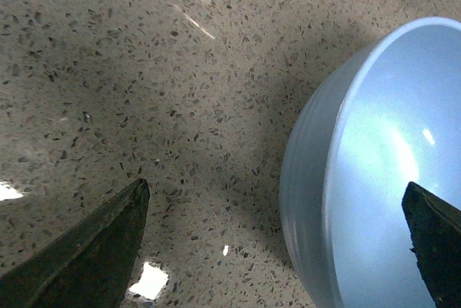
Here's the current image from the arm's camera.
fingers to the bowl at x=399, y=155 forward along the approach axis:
0.069 meters
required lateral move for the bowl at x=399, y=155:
right
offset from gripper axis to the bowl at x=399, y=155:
0.080 meters right, 0.032 meters down
